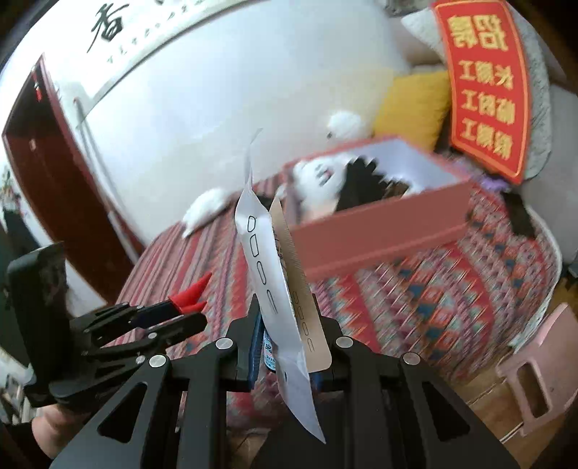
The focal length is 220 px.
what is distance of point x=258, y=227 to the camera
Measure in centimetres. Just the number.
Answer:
8.7
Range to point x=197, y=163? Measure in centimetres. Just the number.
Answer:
92.9
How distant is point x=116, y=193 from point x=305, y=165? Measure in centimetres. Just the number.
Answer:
107.4
